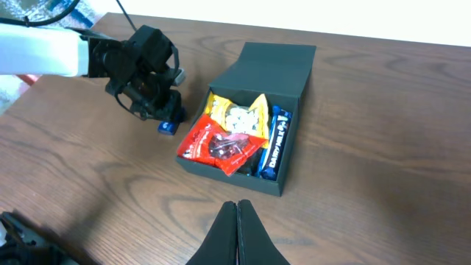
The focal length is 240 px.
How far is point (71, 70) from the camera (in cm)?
31.5
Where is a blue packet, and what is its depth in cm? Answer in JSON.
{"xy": [268, 165], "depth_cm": 44.1}
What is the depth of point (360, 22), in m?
0.604
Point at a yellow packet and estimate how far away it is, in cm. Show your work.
Pixel: (241, 120)
Opposite edges: (207, 114), (267, 117)
Size in pixels = sqrt((267 - 207)^2 + (117 - 114)^2) = 60 px
Physical size: about 13.2 cm
Distance from the camera = focal length * physical size / size in pixels = 240 * 13.2 / 60 = 52.8 cm
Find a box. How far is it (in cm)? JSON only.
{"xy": [270, 70], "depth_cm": 59.3}
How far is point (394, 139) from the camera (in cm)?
46.2
